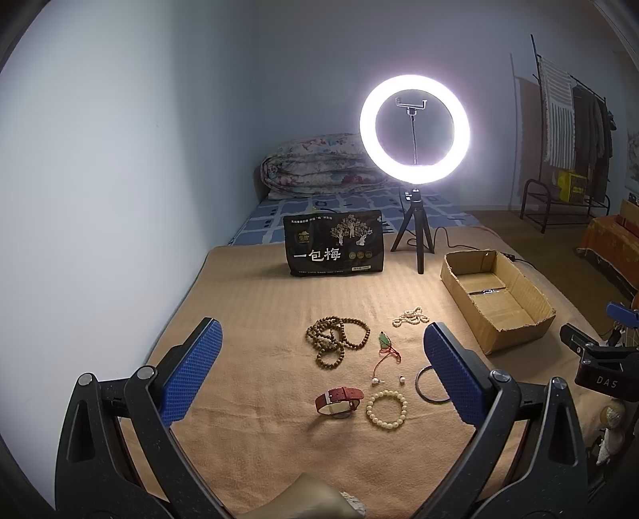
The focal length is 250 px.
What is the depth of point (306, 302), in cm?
52.2
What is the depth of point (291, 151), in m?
1.230
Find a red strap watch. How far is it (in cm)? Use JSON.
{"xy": [338, 399], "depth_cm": 26.5}
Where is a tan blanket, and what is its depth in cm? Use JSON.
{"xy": [256, 304], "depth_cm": 52.8}
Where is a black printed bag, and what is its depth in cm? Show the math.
Position in the image: (334, 244)
Endpoints: (284, 244), (383, 240)
Size in pixels = √((383 − 284)² + (244 − 240)²) = 99 px
Physical size ≈ 23.9 cm
Depth = focal length × physical size / size in pixels = 250 × 23.9 / 99 = 60.4 cm
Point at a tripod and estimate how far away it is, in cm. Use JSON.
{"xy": [419, 223], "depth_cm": 58.0}
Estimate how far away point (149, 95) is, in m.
0.391
